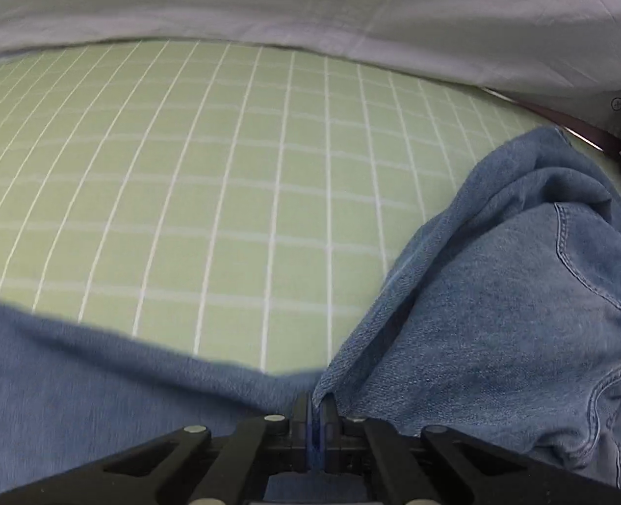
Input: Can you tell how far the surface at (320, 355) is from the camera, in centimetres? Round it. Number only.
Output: 20
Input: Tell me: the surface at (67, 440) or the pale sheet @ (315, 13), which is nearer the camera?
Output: surface at (67, 440)
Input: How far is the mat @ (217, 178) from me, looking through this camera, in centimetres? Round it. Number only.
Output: 26
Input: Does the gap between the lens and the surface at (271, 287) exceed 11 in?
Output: No.
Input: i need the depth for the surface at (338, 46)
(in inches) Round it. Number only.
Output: 15
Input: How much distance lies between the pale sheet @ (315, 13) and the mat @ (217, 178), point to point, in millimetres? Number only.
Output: 266
